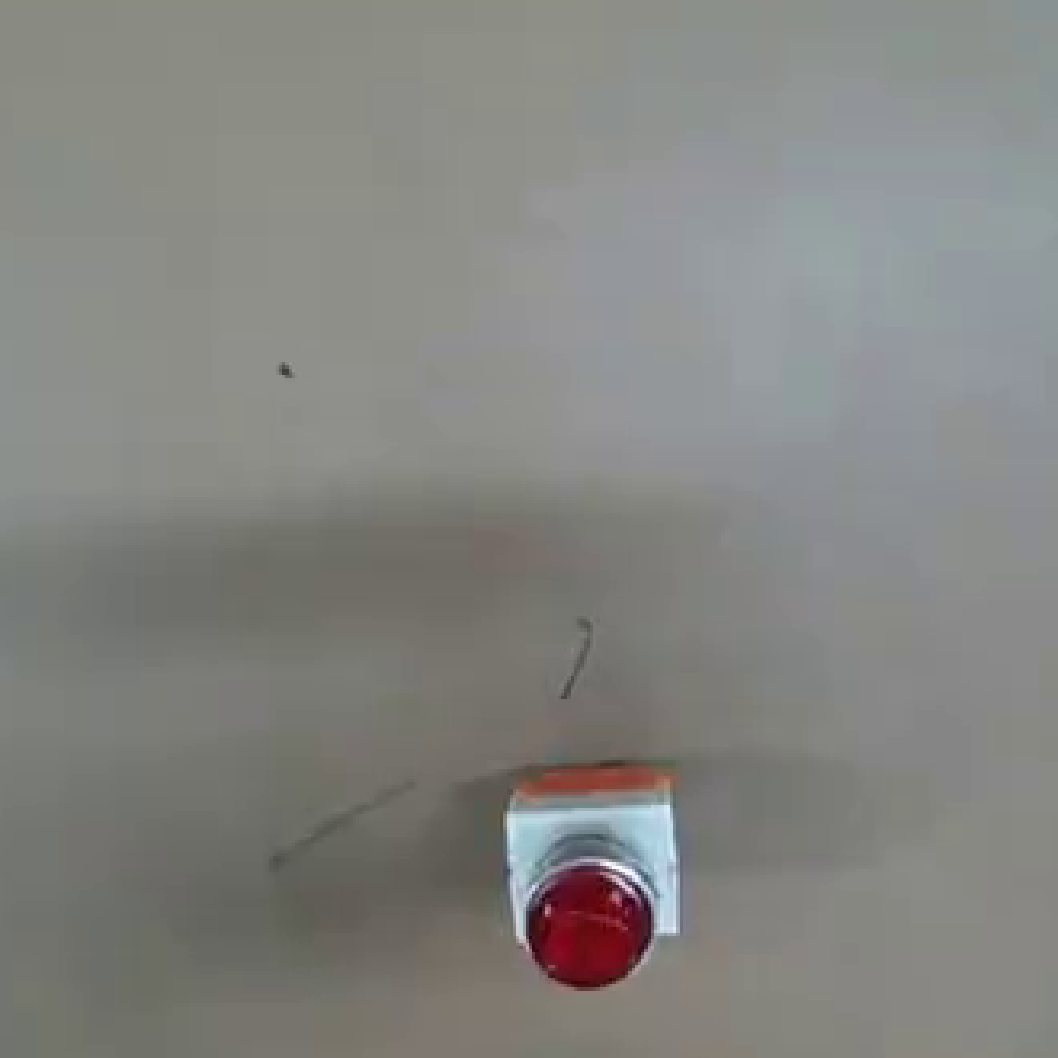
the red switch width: 2.5 centimeters
